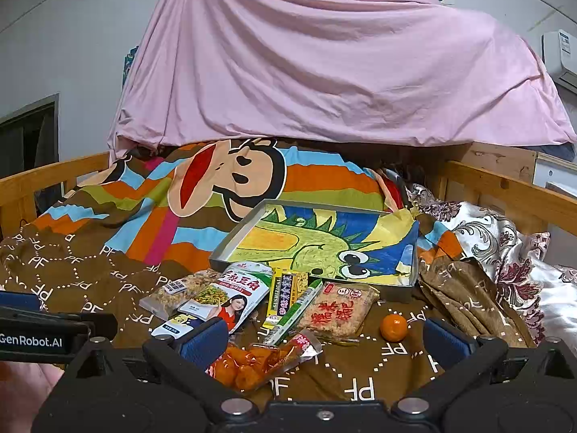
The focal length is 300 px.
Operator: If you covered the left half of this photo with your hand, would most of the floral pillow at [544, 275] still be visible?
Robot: Yes.
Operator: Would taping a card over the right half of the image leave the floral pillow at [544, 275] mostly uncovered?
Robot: No.
